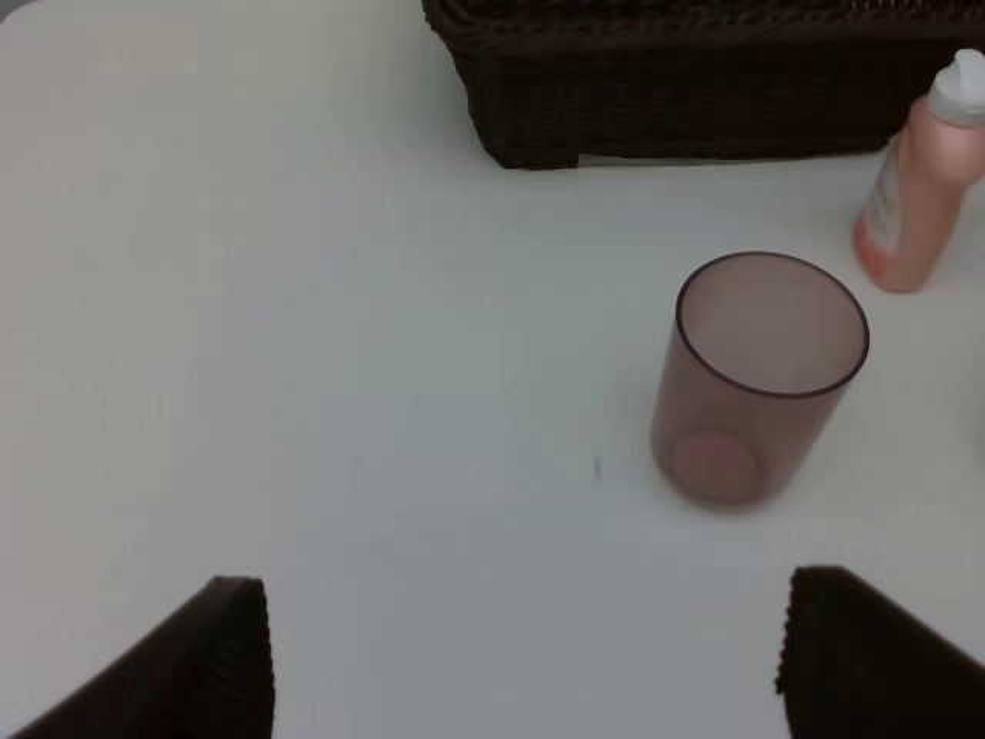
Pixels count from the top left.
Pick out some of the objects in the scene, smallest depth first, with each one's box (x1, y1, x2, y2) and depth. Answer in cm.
1. translucent brown cup: [651, 252, 870, 507]; 37.7 cm
2. pink bottle: [853, 49, 985, 293]; 44.1 cm
3. dark brown wicker basket: [425, 0, 985, 169]; 47.0 cm

